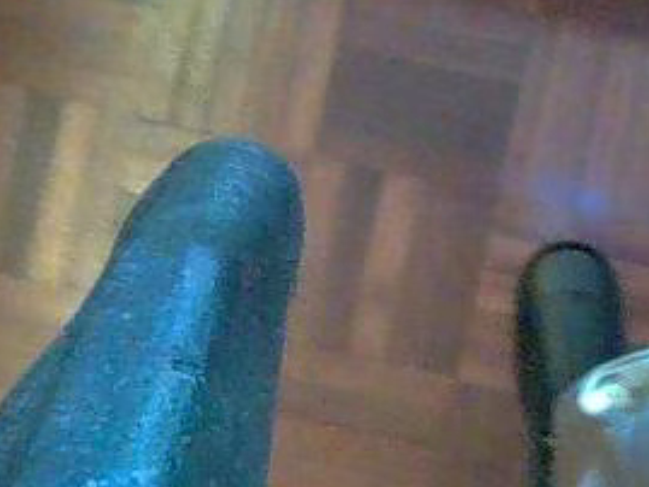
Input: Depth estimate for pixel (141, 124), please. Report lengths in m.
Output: The camera sees pixel (141, 124) at a depth of 0.681 m.
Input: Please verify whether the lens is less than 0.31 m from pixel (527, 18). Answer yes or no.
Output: no
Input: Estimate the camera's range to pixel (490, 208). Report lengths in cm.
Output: The distance from the camera to pixel (490, 208) is 65.5 cm.
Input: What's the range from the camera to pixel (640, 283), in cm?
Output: The camera sees pixel (640, 283) at a depth of 64.5 cm.
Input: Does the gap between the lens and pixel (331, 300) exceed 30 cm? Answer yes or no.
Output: yes
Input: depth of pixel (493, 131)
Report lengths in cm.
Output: Measured from the camera, pixel (493, 131) is 64.7 cm away.
